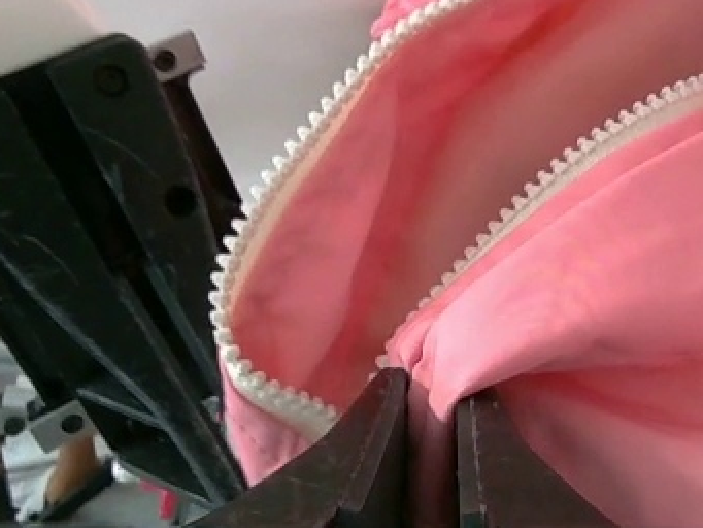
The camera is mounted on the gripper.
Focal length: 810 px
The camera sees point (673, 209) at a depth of 157 mm.
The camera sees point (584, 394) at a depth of 156 mm.
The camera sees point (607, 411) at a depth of 155 mm.
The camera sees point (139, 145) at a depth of 208 mm.
